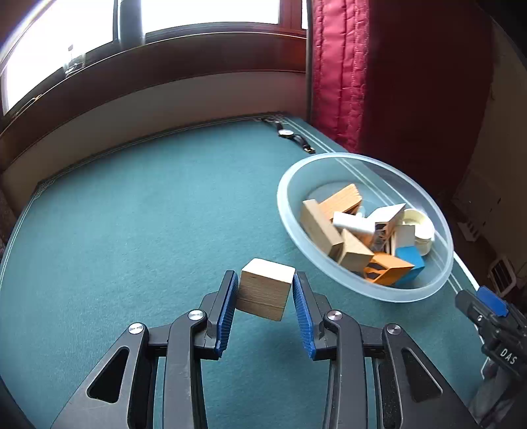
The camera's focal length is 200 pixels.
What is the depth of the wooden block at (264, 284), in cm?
12.3
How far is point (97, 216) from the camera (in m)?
0.22
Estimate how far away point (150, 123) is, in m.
0.39
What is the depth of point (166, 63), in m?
0.31
